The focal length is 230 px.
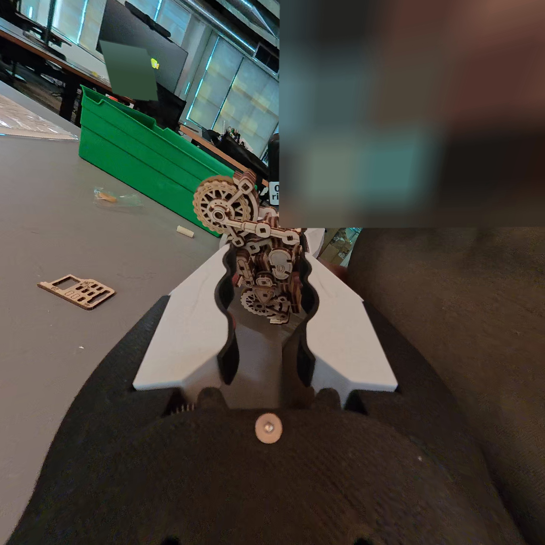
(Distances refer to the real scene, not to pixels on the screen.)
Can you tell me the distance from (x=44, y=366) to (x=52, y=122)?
22.10 inches

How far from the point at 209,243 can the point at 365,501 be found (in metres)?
0.38

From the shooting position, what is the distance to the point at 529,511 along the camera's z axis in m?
0.12

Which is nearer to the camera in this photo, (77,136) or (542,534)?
(542,534)

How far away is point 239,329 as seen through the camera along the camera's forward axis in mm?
248

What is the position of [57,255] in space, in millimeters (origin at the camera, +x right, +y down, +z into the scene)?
(-183, -15, 195)

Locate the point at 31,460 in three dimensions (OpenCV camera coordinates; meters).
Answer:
(-0.104, 0.081, 0.099)

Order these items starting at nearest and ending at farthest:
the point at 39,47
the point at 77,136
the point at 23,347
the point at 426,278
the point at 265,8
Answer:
the point at 23,347 → the point at 426,278 → the point at 77,136 → the point at 39,47 → the point at 265,8

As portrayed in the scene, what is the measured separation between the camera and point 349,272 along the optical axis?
0.31 m

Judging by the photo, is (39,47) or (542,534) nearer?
(542,534)

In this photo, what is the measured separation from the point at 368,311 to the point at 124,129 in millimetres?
450

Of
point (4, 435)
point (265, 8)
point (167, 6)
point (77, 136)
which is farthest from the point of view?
point (167, 6)

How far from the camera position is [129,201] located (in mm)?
334

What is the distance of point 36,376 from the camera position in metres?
0.12

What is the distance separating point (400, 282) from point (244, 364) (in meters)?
0.17

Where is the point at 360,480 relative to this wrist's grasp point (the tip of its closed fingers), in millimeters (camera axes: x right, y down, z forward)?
(16, 54, -110)

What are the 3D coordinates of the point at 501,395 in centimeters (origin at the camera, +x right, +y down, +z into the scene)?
(13.4, 7.2, 13.3)

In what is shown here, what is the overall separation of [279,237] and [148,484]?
0.11m

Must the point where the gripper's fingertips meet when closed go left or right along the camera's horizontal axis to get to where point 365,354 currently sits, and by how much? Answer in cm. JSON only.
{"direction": "right", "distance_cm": 2.9}

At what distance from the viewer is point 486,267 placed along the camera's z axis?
0.574 ft

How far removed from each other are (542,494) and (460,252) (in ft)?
0.50

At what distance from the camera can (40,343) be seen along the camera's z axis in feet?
0.45

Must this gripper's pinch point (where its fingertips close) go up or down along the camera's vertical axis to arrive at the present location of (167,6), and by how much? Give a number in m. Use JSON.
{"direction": "up", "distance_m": 5.518}

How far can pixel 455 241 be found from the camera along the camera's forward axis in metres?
0.20

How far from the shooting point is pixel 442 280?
19.6 cm

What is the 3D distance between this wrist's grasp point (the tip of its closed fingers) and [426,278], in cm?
15.3

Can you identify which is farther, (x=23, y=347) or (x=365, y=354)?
(x=23, y=347)
